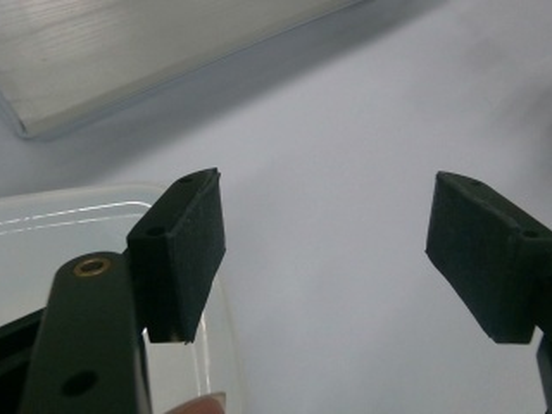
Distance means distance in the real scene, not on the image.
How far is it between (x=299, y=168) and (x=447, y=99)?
15.7 centimetres

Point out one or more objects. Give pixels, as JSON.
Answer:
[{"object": "clear plastic container", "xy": [14, 259]}]

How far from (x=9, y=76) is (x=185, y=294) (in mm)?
224

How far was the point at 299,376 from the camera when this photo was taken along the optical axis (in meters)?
0.192

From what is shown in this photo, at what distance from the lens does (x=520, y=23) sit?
38.6 cm

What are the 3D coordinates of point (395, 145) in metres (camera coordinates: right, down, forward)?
(0.090, -0.046, 0.275)

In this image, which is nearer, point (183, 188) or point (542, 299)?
point (542, 299)

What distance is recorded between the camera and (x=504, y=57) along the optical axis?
1.153 ft

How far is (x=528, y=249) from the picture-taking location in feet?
0.233

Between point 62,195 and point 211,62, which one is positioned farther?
point 211,62

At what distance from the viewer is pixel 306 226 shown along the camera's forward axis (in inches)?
9.17

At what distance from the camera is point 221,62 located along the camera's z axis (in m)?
0.283

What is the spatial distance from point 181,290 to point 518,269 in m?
0.069

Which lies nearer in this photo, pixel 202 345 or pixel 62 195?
pixel 62 195

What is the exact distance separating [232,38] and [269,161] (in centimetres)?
10.1

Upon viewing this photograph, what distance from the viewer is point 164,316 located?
7.9 cm

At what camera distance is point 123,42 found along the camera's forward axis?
256mm

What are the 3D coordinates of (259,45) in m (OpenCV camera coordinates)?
(-0.012, -0.128, 0.298)
